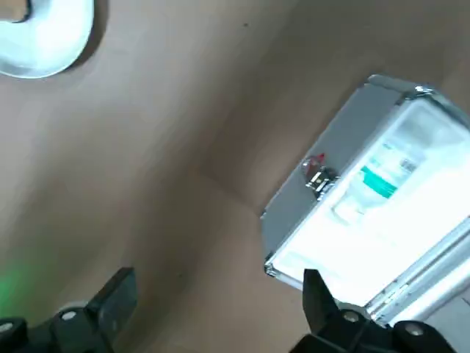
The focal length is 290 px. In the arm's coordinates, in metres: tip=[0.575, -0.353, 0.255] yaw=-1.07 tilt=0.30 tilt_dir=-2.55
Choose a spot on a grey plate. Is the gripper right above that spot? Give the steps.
Grey plate: at (40, 47)
Where the gripper would land: (227, 140)
Offset right in the picture: about -0.221 m
Offset up in the picture: about 0.117 m
Picture right, in the arm's axes = (cos(yaw), sin(yaw)) = (cos(-1.07), sin(-1.07)) = (0.480, -0.877)
Picture up, in the arm's axes = (-sin(yaw), cos(yaw)) = (0.877, 0.480)
Move = offset right * picture right + offset up * picture up = -0.221 * (0.480, -0.877) + 0.117 * (0.877, 0.480) = (-0.003, 0.250) m
Target = tip + move = (0.575, -0.353) + (-0.003, 0.250) = (0.572, -0.103) m
Length of the move = sqrt((-0.003)^2 + 0.250^2) = 0.250 m
Lined up (within 0.02 m)? 0.250 >= 0.02, so no
